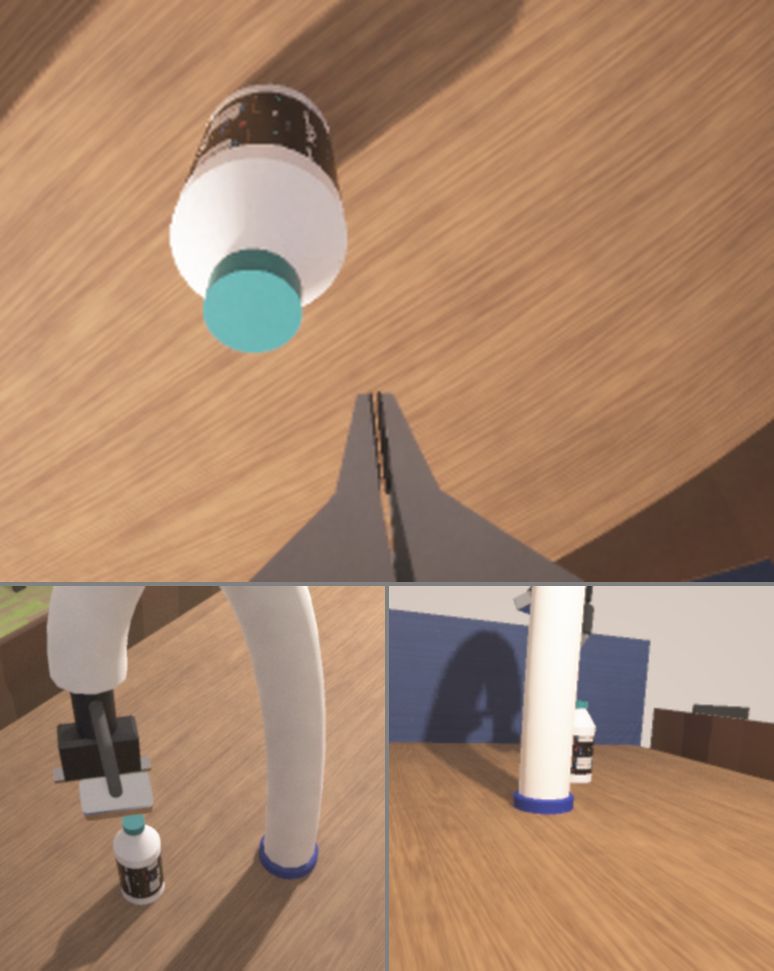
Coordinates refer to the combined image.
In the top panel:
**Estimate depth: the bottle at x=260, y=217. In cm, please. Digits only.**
20

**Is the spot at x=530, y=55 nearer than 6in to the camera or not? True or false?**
False.

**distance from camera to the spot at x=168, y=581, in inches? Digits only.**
20

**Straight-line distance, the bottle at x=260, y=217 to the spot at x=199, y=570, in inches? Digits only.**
16

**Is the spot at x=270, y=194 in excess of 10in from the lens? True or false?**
False.

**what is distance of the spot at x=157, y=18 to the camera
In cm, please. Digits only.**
28

